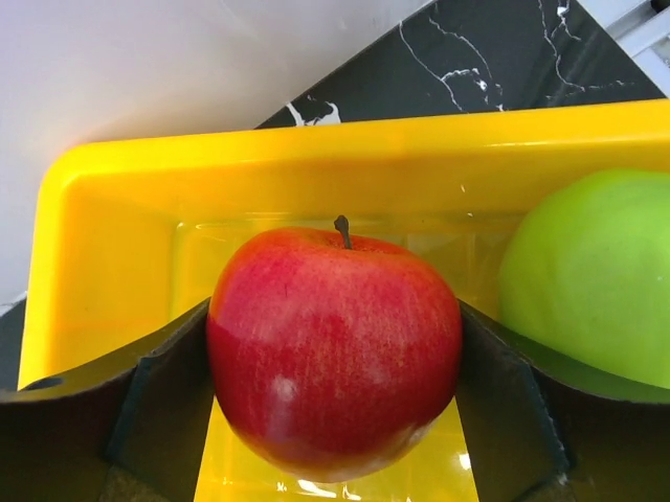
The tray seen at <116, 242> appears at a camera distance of 16.2 centimeters.
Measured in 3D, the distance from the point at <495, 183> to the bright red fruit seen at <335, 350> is 8.0 centimeters.
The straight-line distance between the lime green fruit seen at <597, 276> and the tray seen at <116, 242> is 16.4 centimeters.
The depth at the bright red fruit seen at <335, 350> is 8.7 centimeters.
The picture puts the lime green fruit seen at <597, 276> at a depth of 9.4 centimeters.
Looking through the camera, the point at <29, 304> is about 13.6 centimeters away.
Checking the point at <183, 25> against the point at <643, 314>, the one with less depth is the point at <643, 314>.
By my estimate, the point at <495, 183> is 13.1 centimeters from the camera.
